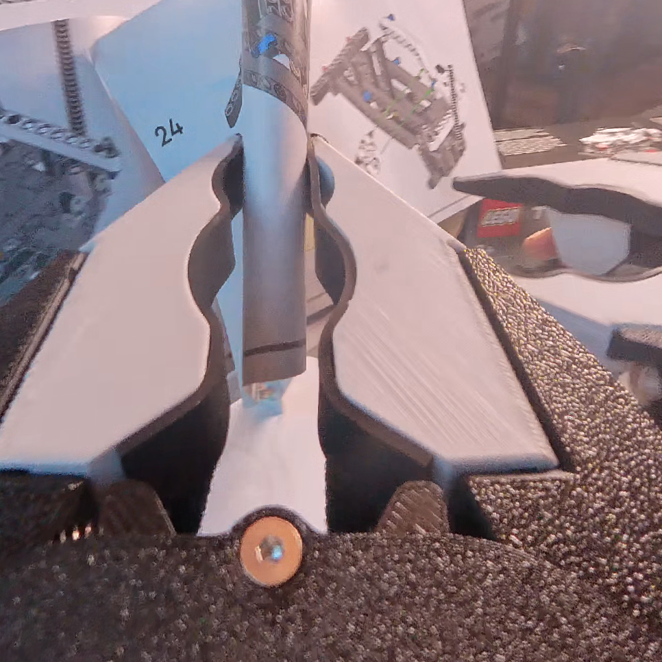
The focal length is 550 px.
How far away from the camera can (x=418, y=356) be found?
0.08 meters

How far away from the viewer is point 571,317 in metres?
0.20

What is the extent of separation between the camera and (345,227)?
0.10 metres

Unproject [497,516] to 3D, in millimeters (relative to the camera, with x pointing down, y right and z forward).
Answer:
(18, 17, 67)

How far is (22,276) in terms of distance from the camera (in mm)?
157

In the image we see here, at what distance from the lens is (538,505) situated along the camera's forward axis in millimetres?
68

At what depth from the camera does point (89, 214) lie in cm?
16.2

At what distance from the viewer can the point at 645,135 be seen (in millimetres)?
419

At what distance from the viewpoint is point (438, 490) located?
2.69 inches

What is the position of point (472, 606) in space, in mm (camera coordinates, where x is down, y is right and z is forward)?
(23, 12, 57)

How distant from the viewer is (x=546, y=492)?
0.227 ft

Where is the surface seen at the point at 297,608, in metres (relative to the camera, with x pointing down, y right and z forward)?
(0.024, -0.004, 0.057)
